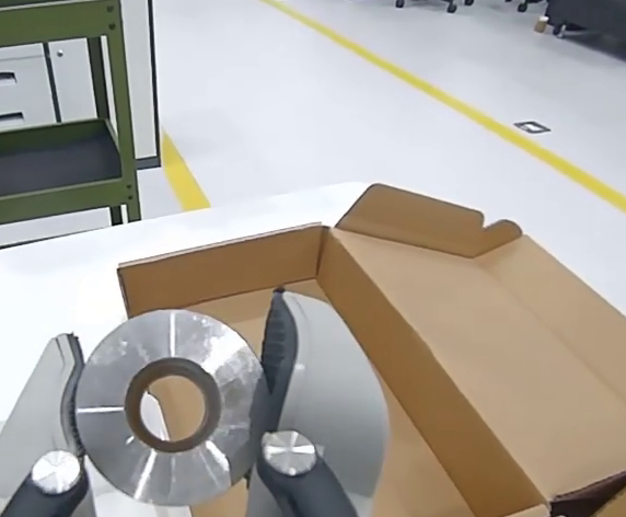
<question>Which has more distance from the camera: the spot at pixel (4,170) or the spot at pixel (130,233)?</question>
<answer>The spot at pixel (4,170) is more distant.</answer>
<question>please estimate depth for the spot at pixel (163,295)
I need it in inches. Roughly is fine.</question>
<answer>The depth is 20 inches.</answer>
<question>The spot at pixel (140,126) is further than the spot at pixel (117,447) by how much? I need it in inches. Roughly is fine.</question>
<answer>Something like 78 inches.</answer>
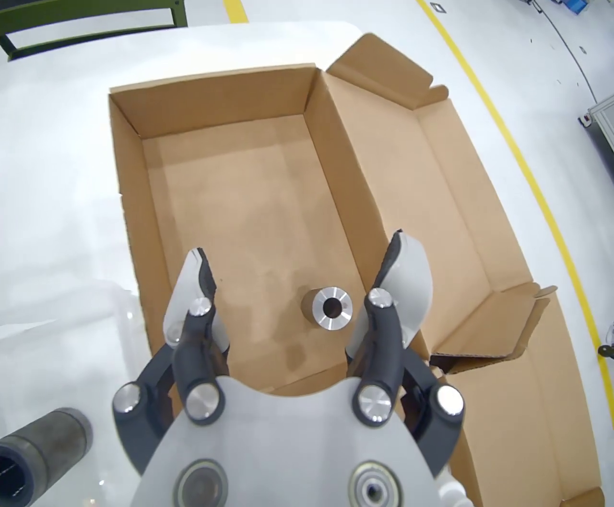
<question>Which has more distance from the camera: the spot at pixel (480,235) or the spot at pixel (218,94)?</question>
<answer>The spot at pixel (480,235) is more distant.</answer>
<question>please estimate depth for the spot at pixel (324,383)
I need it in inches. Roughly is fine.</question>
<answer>The depth is 9 inches.</answer>
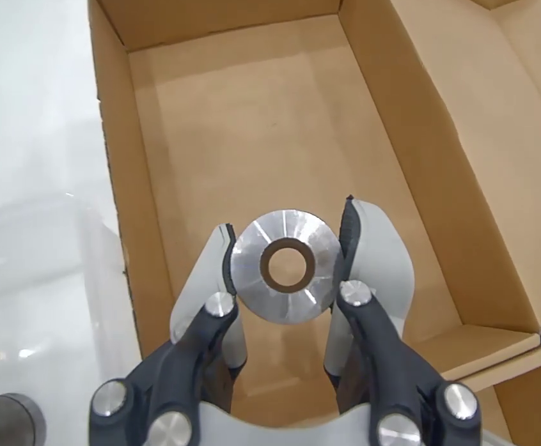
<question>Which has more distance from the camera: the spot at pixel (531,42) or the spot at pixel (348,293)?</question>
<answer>The spot at pixel (531,42) is more distant.</answer>
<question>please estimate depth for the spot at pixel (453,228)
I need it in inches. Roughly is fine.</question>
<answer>The depth is 8 inches.</answer>
